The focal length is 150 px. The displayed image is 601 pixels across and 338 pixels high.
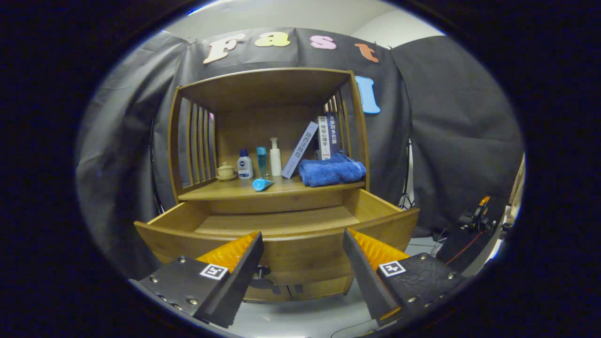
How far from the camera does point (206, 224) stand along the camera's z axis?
390mm

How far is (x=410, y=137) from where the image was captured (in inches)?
36.70

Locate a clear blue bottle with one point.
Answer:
(261, 161)

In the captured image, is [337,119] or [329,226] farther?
[337,119]

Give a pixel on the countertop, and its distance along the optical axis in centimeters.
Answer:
(225,189), 42.1 centimeters

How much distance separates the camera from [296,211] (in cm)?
51.2

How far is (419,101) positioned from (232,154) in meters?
1.319

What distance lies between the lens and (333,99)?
0.557m

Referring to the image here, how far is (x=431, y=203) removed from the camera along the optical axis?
2.978 ft

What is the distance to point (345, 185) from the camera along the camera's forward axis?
39.5cm

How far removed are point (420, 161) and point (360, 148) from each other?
2.831ft

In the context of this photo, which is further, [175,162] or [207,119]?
[207,119]

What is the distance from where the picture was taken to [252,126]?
66.7 cm

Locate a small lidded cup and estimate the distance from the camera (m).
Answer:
[225, 170], 0.576 m

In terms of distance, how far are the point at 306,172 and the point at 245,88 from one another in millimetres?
400

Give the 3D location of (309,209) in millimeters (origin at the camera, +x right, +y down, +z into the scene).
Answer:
(19, 133, 518)

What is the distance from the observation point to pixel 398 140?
876mm

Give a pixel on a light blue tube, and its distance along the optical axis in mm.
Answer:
(261, 184), 383 mm

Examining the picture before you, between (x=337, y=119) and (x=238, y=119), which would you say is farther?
(x=238, y=119)

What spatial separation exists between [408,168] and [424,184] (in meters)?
0.196

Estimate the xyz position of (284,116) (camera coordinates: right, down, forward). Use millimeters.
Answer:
(-93, -325, 684)

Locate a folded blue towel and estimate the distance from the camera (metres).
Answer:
[332, 170], 0.386 metres
